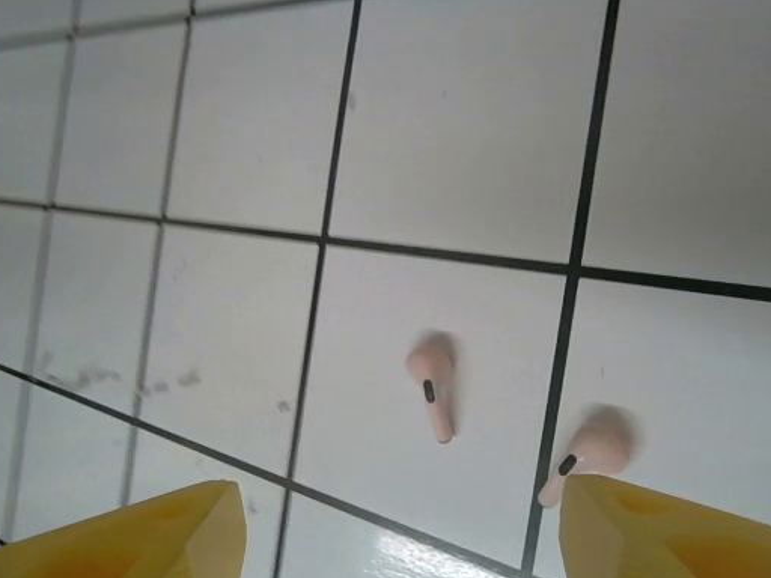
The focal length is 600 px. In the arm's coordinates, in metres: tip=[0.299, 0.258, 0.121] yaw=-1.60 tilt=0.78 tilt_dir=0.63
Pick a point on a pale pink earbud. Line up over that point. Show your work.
Pale pink earbud: pixel (429, 365)
Going straight down, the gripper lands at: (571, 436)
Offset right in the image ≈ -0.048 m
Offset up in the image ≈ 0.022 m
Image right, in the arm's axes = (cos(yaw), sin(yaw)) = (cos(-1.60), sin(-1.60)) = (-0.029, -1.000)
Image up, in the arm's axes = (-sin(yaw), cos(yaw)) = (1.000, -0.029)
Move = offset right * image right + offset up * image up = -0.048 * (-0.029, -1.000) + 0.022 * (1.000, -0.029) = (0.023, 0.047) m
Goal = tip + move = (0.299, 0.258) + (0.023, 0.047) = (0.322, 0.305) m
Length of the move = sqrt(0.023^2 + 0.047^2) = 0.052 m
Lined up before the move (within 0.02 m)? 0.052 >= 0.02, so no
